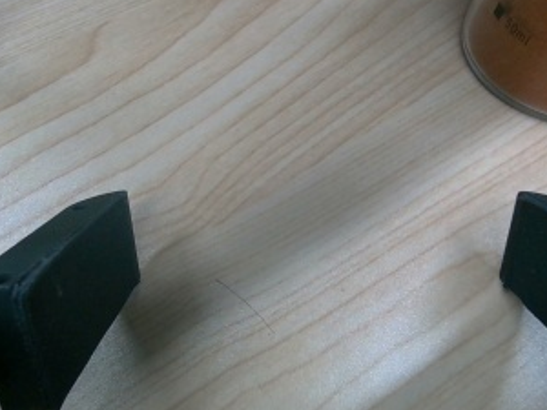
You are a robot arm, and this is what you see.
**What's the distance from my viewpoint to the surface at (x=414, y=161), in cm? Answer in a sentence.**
The distance between the lens and the surface at (x=414, y=161) is 12.6 cm.

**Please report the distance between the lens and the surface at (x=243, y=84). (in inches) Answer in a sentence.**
The surface at (x=243, y=84) sits 5.5 in from the camera.

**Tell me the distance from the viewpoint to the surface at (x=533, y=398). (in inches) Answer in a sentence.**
The distance between the lens and the surface at (x=533, y=398) is 3.8 in.

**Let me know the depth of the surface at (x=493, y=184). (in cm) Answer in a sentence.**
Along the camera's viewing axis, the surface at (x=493, y=184) is 12.1 cm out.

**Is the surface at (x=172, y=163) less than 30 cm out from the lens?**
yes

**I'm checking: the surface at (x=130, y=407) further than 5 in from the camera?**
no

